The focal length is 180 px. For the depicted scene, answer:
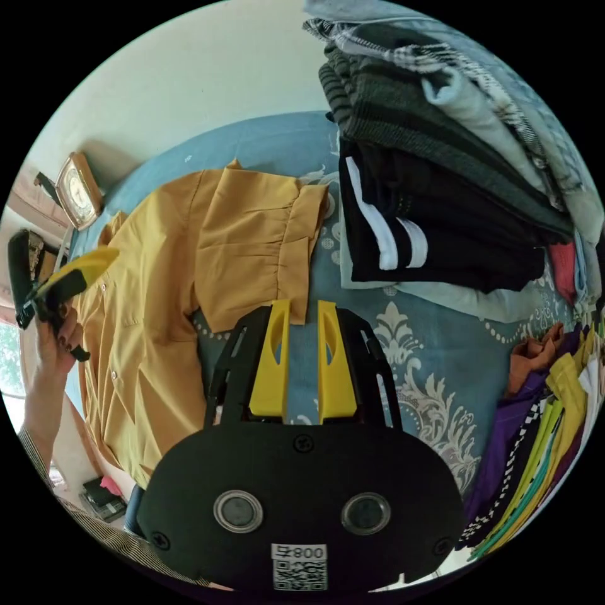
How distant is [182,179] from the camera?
9.98 inches

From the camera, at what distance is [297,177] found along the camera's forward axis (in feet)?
0.791

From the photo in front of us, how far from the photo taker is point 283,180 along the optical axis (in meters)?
0.231
